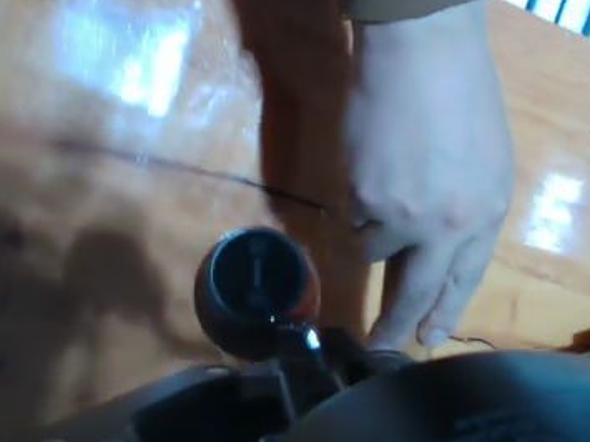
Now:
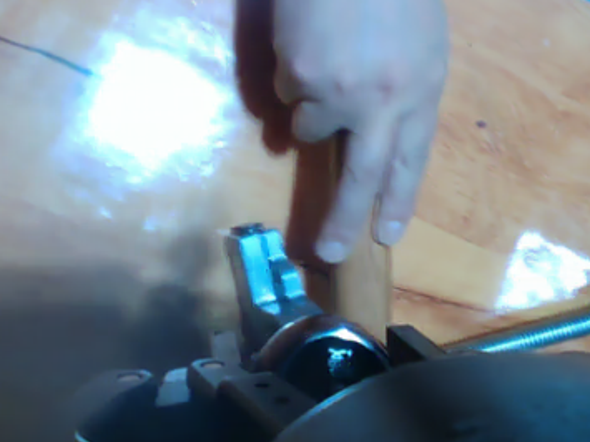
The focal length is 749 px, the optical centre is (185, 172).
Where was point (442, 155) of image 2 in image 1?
[577, 229]
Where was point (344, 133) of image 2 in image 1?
moved
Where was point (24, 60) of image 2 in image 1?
[223, 189]
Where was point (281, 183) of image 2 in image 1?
hidden
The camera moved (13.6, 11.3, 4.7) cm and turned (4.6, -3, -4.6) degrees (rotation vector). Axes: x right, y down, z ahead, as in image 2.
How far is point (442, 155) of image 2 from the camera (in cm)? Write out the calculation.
Same point in image 1: (577, 229)
Lens distortion: small
With the camera's turn undone = (577, 229) rotated by (-4.6, 3, 4.6) degrees = (625, 327)
Shift in x = 625 − 442 = 183 px
Pixels from centre = 625 − 185 = 440 px
Depth = (focal length × move right − pixels from centre × move ahead) / shift = (749 × 13.6 − 440 × 4.7) / 183 = (10186.4 − 2068) / 183 = 8118.4 / 183 = 44.4 cm
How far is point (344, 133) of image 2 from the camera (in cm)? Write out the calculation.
Same point in image 1: it moved, so can't triangulate
Estimated depth ≈ 37.9 cm
